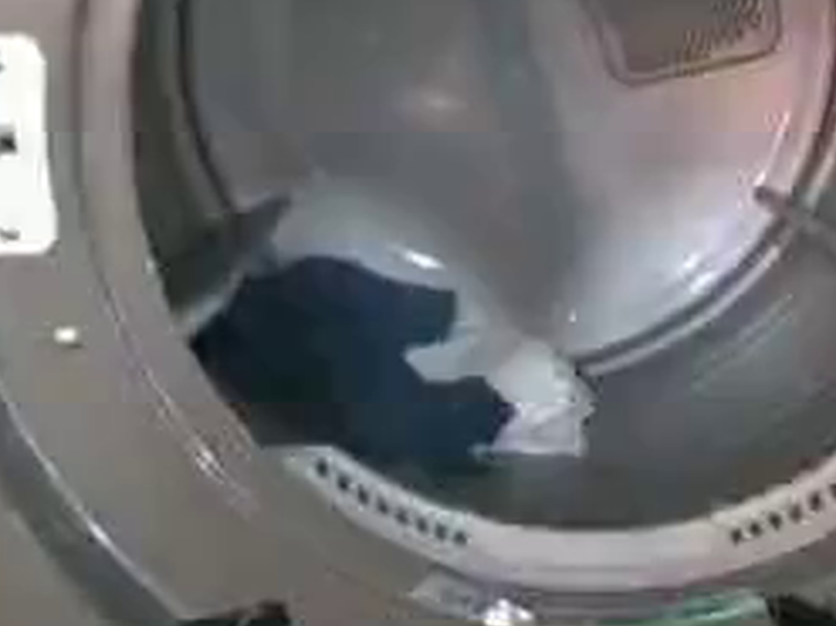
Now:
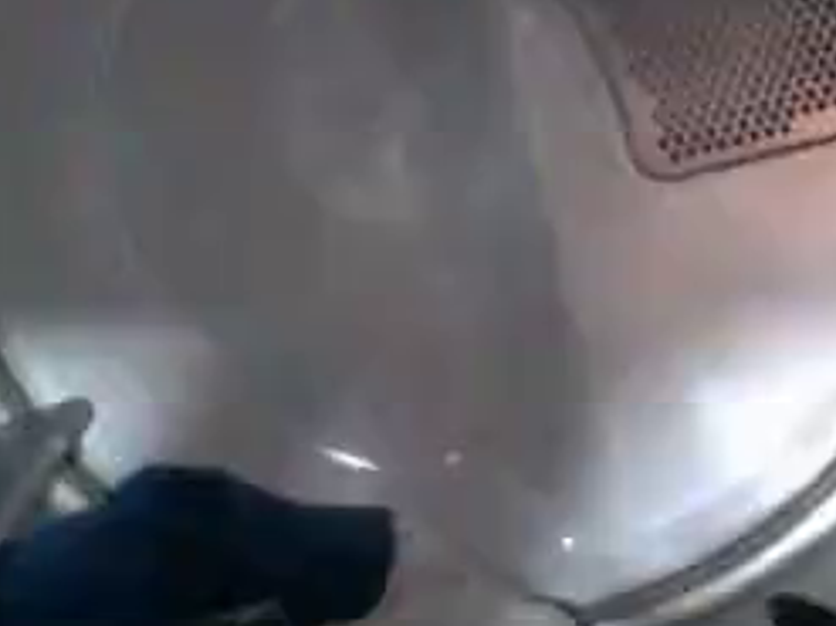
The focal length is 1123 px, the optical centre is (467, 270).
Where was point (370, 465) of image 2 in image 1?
[426, 262]
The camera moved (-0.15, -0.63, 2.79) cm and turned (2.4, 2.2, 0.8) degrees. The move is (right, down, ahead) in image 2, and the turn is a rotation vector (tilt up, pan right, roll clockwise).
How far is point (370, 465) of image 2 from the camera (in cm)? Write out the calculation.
Same point in image 1: (426, 262)
Lens distortion: small
With the camera's turn undone = (426, 262) rotated by (-2.4, -2.2, -0.8) degrees = (383, 310)
Parallax in y = 310 - 465 = -155 px
Pixels from centre = 310 - 270 = 40 px
Depth = (focal length * move down - pixels from centre * move ahead) / parallax = (1123 * (-0.63) - 40 * 2.79) / (-155) = (-707.49 - 111.6) / (-155) = -819.09 / (-155) = 5.3 cm
